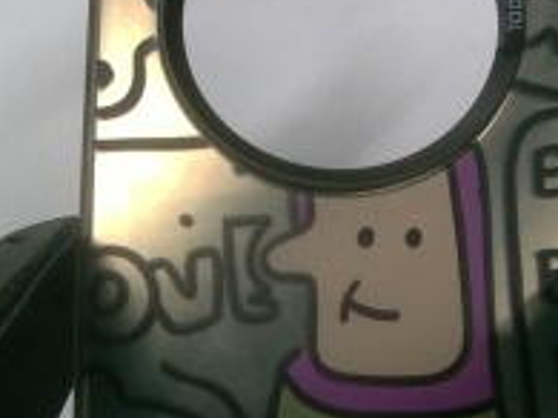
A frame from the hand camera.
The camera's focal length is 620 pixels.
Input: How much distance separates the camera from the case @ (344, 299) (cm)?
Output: 8.2 centimetres
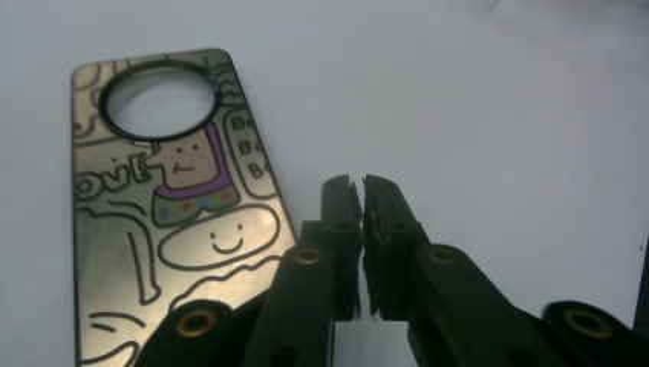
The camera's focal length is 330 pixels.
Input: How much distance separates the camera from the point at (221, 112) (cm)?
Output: 16.4 centimetres
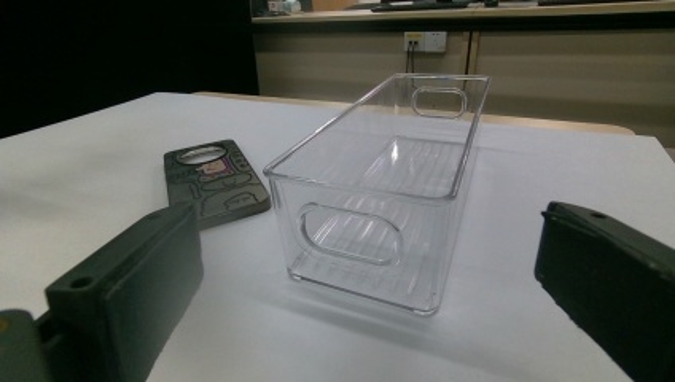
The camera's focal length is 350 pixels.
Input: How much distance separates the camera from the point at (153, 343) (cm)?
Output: 6.8 centimetres
